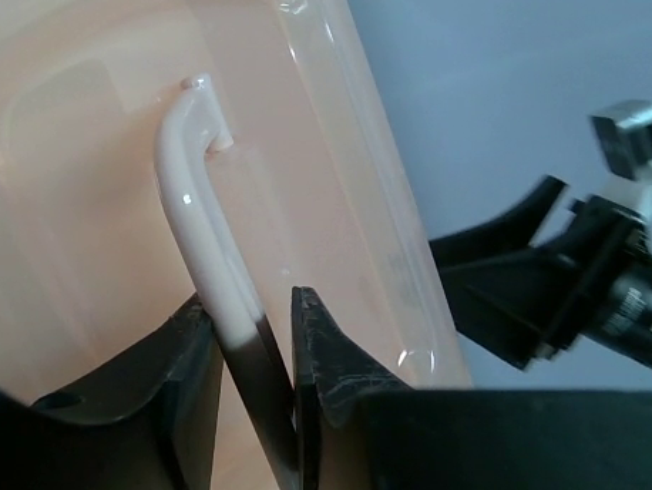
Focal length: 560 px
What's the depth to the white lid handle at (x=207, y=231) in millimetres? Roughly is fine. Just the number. 132
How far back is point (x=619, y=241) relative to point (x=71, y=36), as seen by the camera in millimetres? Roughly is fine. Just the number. 132
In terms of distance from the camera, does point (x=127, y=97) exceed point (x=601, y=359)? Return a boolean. False
